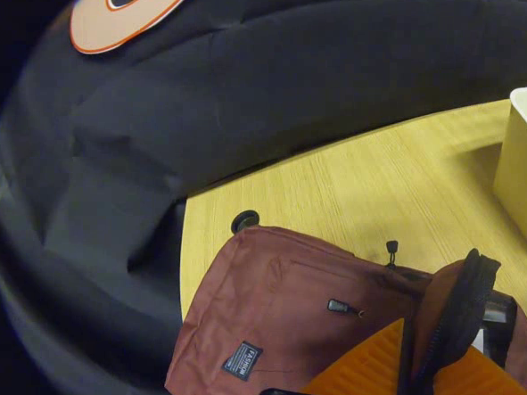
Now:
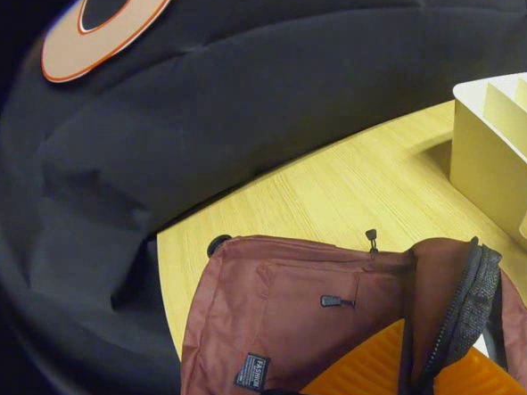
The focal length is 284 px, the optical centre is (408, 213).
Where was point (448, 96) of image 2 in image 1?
[506, 96]
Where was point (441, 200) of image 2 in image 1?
[478, 210]
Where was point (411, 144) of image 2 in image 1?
[458, 142]
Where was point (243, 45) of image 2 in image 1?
[284, 23]
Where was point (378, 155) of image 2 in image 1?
[422, 149]
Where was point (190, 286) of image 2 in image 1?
[207, 259]
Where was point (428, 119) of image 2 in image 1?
[481, 115]
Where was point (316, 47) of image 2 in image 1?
[364, 30]
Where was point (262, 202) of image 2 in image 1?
[295, 182]
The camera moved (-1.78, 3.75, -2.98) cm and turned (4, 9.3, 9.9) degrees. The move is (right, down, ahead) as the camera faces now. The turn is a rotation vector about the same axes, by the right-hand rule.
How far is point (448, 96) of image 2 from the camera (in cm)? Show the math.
Match in image 1: (506, 96)
Lens distortion: too large to triangulate
Depth by eye: about 64.2 cm
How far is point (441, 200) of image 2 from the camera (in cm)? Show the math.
Match in image 1: (478, 210)
Lens distortion: small
With the camera's turn undone = (478, 210) rotated by (-4, -9.3, -9.9) degrees = (431, 222)
Disparity in y = 222 - 200 = 22 px
Pixels from centre = 222 - 213 = 9 px
Depth = (focal length * move down - pixels from centre * move ahead) / disparity = (284 * 3.75 - 9 * (-2.98)) / 22 = (1065 - (-26.82)) / 22 = 1091.82 / 22 = 49.6 cm
